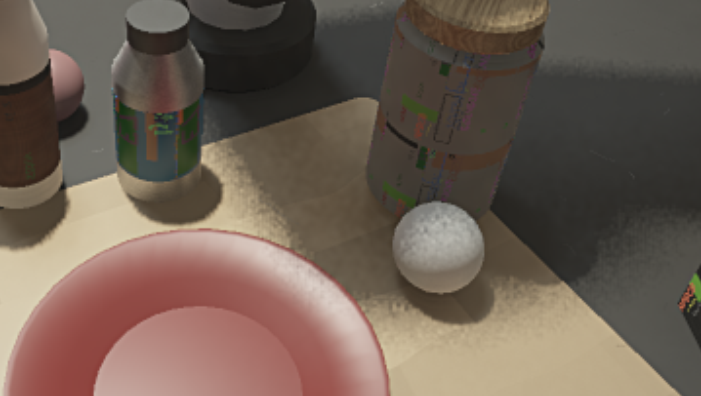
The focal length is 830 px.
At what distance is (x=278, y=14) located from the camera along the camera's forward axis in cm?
51.3

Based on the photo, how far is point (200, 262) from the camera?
0.39 m

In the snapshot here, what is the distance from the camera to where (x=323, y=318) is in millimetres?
382

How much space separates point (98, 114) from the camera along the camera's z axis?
0.48 metres

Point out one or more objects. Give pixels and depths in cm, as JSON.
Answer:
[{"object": "bottle", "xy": [159, 104], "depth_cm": 38.9}]

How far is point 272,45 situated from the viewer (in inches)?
19.43
